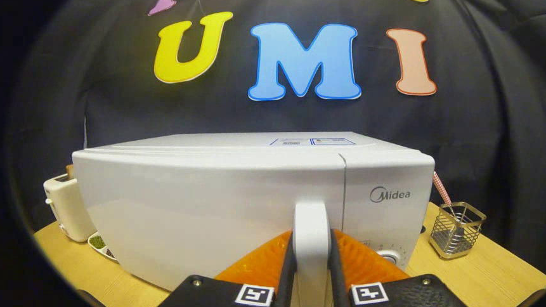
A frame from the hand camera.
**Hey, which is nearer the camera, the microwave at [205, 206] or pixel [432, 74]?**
The microwave at [205, 206]

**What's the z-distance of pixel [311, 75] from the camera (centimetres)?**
54.0 cm

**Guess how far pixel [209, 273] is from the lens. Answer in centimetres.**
15.6 cm

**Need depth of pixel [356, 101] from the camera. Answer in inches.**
20.9 in

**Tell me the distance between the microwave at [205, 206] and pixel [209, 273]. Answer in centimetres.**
8.3 cm

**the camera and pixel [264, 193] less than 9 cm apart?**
No

